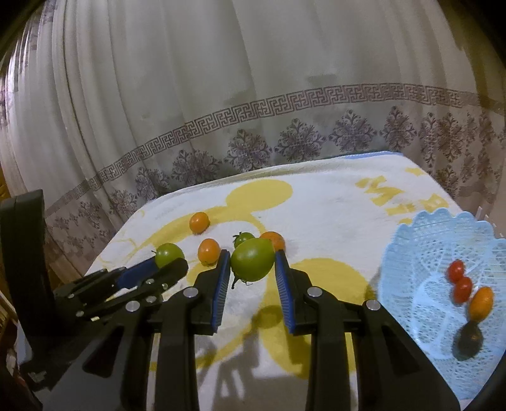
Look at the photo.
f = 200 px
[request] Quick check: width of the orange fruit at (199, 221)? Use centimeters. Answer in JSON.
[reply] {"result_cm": 4.3}
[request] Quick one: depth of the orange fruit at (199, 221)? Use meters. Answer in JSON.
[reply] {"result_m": 0.360}
